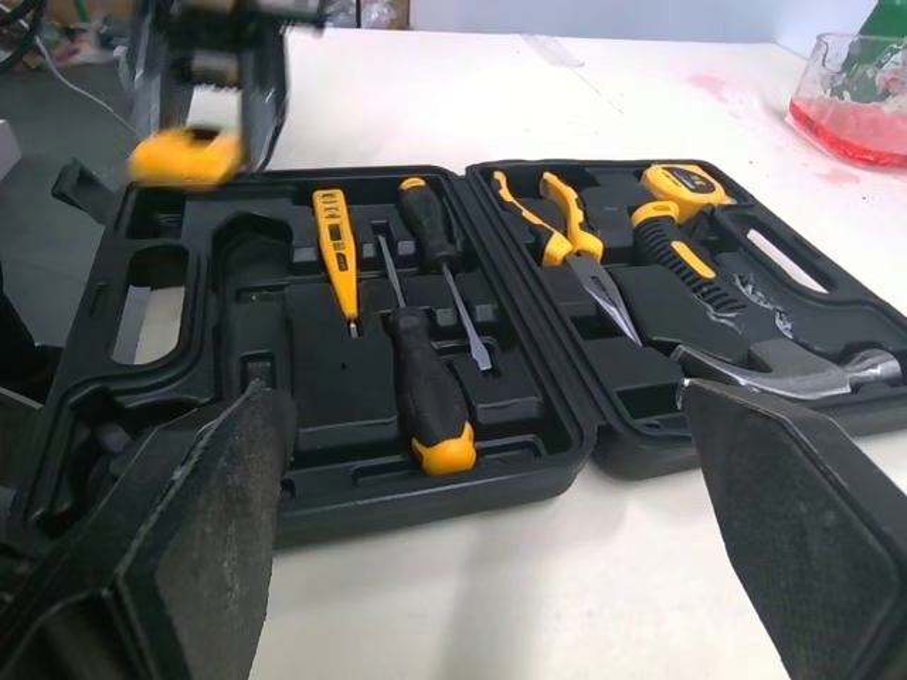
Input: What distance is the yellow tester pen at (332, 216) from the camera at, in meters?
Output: 0.299 m
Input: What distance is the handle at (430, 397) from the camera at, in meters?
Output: 0.205 m
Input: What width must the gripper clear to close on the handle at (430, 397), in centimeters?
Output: 2.2 cm
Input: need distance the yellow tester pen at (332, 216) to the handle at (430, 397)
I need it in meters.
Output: 0.141 m
